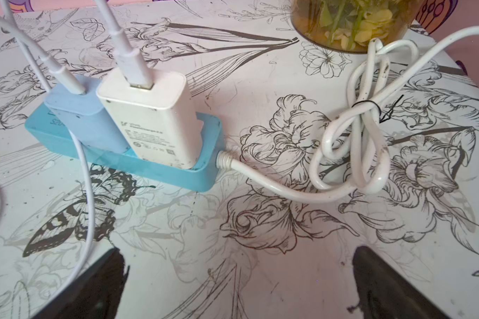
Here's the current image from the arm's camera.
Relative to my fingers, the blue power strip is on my left.
